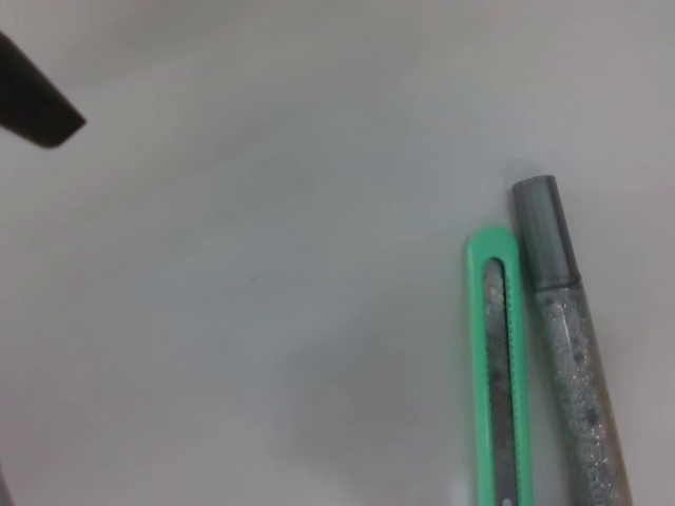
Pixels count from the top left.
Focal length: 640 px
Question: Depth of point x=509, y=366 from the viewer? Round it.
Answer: 0.19 meters or so.

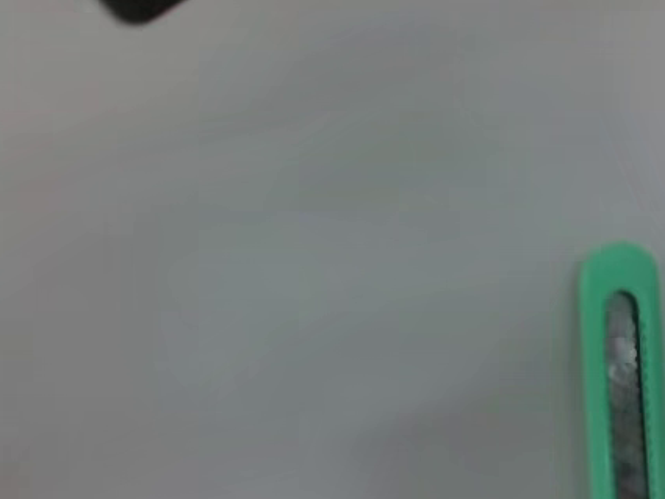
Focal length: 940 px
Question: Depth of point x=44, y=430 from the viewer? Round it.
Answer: 0.20 meters or so.

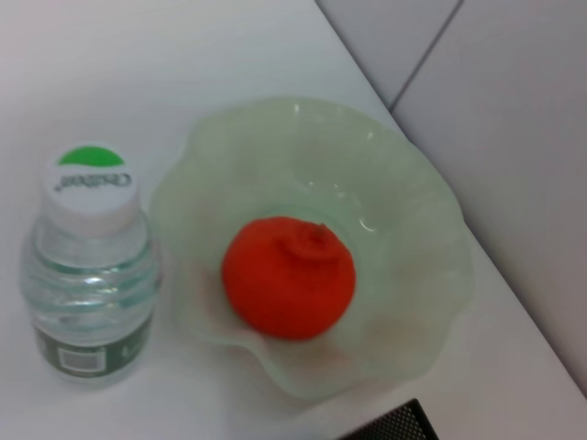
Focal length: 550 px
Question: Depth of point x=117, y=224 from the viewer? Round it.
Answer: 0.20 meters or so.

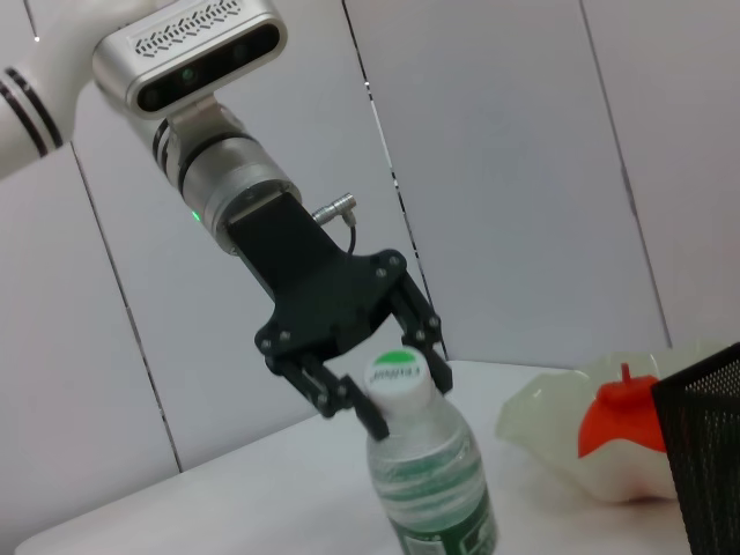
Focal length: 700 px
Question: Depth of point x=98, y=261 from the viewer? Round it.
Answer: 0.84 meters or so.

